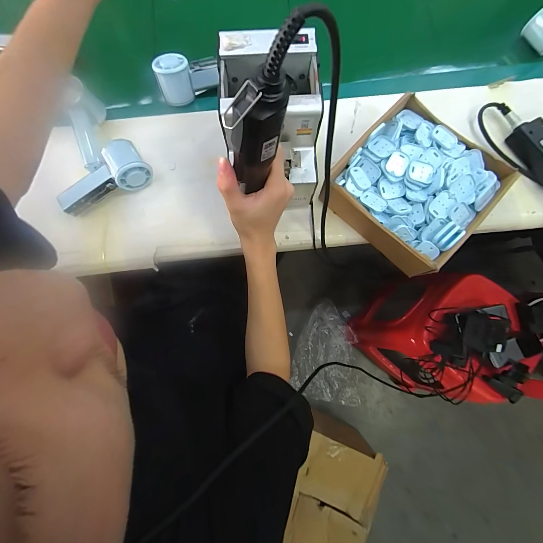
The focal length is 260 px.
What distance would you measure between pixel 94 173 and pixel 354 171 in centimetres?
40.6

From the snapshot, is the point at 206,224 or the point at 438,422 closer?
the point at 206,224

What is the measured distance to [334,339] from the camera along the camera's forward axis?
3.484 ft

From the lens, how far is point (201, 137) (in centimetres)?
47.6

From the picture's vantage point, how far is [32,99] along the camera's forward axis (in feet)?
1.039

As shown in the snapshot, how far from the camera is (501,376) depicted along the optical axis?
0.587 meters

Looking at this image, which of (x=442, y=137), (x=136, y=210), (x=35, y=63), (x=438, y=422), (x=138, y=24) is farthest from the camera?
(x=438, y=422)

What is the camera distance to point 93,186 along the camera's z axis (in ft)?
1.359

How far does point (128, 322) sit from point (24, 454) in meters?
0.454

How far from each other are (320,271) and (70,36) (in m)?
1.035

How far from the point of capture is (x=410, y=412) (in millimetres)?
1011

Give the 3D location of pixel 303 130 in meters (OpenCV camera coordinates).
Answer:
(0.042, -0.183, 0.341)

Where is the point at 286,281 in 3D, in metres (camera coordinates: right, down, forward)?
(0.068, 0.046, 1.232)

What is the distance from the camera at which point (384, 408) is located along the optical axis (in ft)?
3.352

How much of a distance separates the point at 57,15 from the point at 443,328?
2.793ft

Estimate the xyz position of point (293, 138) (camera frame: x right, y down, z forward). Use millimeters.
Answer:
(29, -177, 351)

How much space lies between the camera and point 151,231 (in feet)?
1.432

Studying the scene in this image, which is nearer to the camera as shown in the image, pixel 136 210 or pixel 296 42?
pixel 296 42

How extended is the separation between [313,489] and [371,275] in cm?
75.7

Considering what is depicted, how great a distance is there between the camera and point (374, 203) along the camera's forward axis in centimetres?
39.4

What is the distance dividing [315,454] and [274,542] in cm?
62.1

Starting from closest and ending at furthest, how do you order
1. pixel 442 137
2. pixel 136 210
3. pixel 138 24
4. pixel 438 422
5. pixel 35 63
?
pixel 35 63 → pixel 442 137 → pixel 136 210 → pixel 138 24 → pixel 438 422

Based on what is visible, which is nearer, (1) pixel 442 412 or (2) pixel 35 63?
(2) pixel 35 63
